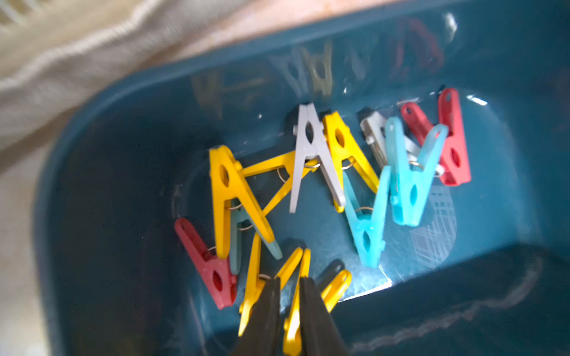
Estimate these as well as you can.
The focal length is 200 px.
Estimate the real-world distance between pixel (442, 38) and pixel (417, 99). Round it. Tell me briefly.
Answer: The actual distance between pixel (442, 38) and pixel (417, 99) is close to 5 cm.
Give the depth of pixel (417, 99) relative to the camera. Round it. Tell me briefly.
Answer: Measured from the camera, pixel (417, 99) is 13 cm away.
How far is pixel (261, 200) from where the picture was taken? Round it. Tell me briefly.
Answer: From the lens, pixel (261, 200) is about 13 cm away.
